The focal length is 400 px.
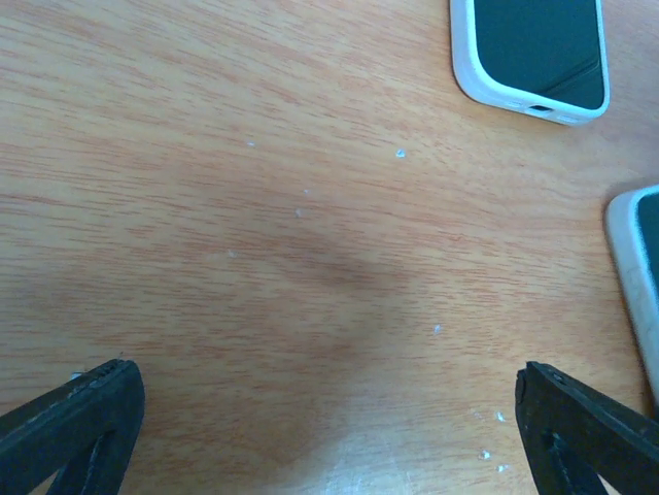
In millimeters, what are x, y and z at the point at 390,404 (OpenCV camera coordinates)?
(20, 50, 125)

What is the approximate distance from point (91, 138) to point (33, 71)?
0.02m

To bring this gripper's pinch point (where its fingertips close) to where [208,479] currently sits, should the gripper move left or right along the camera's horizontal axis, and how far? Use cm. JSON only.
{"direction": "left", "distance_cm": 3.1}

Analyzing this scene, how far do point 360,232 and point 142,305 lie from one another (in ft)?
0.22

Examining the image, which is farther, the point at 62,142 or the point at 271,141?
the point at 271,141

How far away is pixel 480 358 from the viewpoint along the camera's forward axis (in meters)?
0.14

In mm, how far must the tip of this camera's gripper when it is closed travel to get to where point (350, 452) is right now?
36

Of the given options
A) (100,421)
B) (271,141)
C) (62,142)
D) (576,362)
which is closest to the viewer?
(100,421)

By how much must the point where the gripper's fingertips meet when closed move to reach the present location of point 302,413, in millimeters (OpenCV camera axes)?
(-7, 14, 19)

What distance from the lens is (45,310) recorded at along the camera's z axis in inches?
3.71

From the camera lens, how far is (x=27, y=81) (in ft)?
0.33

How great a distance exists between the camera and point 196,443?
10.3 centimetres

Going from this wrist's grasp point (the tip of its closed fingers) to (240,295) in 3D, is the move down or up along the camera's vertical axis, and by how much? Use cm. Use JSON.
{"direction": "up", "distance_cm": 2.0}

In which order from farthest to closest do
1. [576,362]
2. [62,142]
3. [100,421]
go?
1. [576,362]
2. [62,142]
3. [100,421]

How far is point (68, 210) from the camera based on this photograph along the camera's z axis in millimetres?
99

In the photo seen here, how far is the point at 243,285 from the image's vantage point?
0.370ft

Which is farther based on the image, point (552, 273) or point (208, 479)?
point (552, 273)

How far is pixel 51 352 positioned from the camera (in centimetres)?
9.3

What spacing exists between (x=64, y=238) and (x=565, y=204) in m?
0.18

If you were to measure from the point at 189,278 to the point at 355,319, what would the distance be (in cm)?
5.1

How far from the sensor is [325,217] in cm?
12.5

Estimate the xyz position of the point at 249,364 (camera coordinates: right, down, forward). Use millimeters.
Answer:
(-21, 33, 111)

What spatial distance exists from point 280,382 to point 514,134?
0.13 metres

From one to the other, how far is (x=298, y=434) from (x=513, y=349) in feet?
0.28

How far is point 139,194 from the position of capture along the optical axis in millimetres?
106

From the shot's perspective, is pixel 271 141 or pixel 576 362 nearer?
pixel 271 141

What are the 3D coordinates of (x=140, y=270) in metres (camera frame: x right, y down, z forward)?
(-0.048, 0.007, 0.103)
